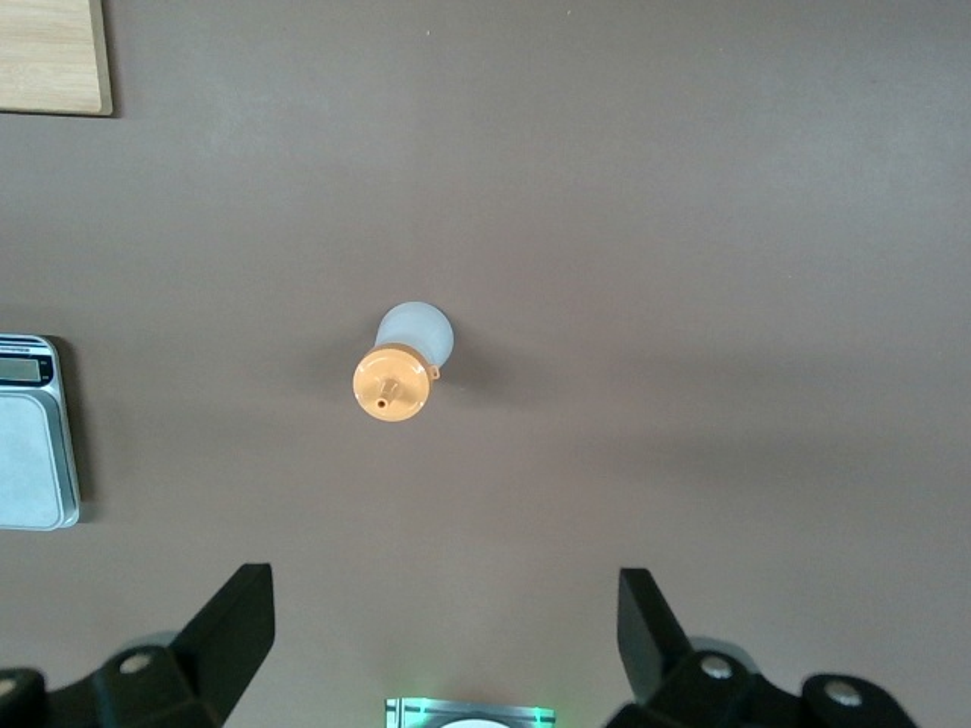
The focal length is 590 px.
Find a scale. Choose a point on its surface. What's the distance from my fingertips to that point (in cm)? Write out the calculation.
Where the fingertips would meet: pixel (450, 580), depth ~ 16.4 cm
Scale: pixel (38, 478), depth ~ 57.2 cm
Forward = object depth - fingertip depth = 57.2 - 16.4 = 40.8 cm
Right of the fingertips ~ -43.3 cm
Down from the fingertips ~ 5.1 cm
Straight-line distance = sqrt(forward**2 + right**2 + down**2) = sqrt(40.8**2 + (-43.3)**2 + 5.1**2) = 59.7 cm
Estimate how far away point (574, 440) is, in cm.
58.1
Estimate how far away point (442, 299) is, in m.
0.549
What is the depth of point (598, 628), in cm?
63.7
